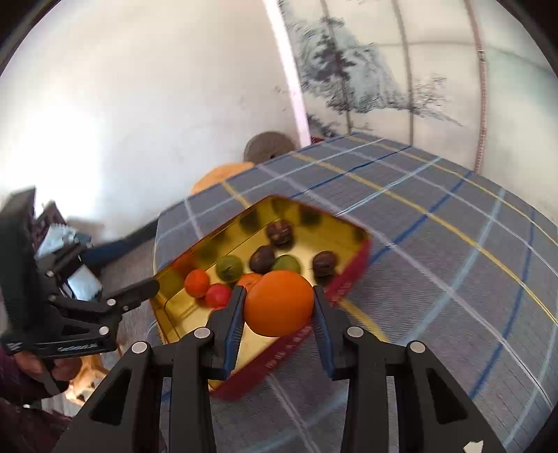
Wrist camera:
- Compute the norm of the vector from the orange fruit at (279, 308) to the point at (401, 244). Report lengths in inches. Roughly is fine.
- 9 inches
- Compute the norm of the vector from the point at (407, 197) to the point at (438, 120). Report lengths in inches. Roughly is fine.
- 29 inches
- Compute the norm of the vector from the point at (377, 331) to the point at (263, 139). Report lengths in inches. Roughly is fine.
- 66 inches
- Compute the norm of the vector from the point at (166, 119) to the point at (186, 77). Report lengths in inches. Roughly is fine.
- 14 inches
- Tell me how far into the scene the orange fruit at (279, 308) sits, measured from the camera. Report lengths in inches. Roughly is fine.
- 4 inches
